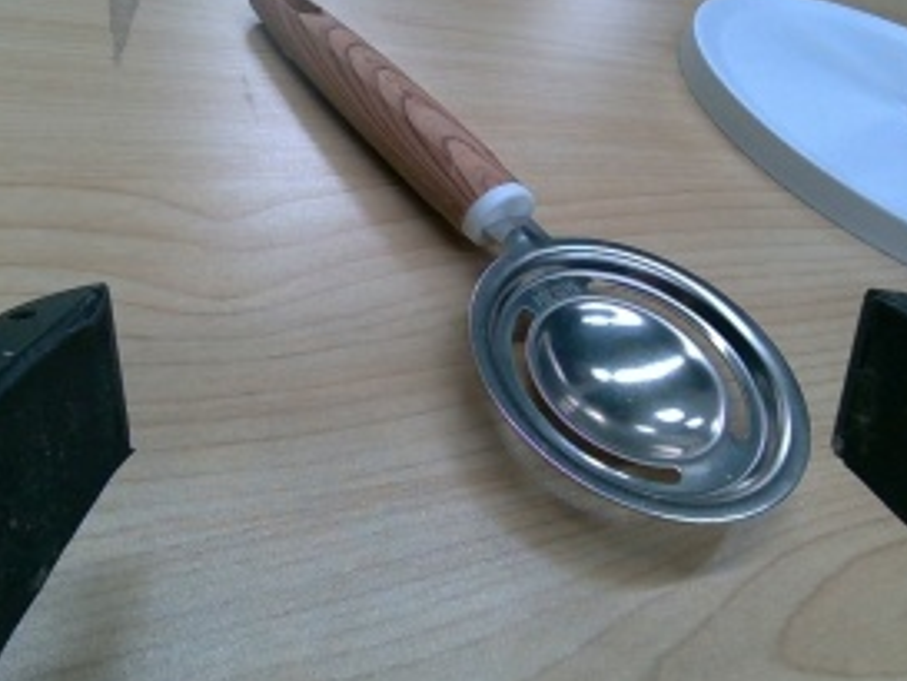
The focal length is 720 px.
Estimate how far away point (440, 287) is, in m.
0.170
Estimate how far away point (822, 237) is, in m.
0.227
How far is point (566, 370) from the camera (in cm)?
14.5
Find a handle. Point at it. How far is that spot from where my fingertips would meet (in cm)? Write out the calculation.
Where the fingertips would meet: at (470, 312), depth ≈ 11.2 cm
Handle: at (433, 151), depth ≈ 17.7 cm
Ahead = object depth − fingertip depth = 17.7 − 11.2 = 6.5 cm
Right of the fingertips ≈ -0.3 cm
Down from the fingertips ≈ -3.8 cm
Straight-line distance = √(ahead² + right² + down²) = √(6.5² + (-0.3)² + (-3.8)²) = 7.5 cm
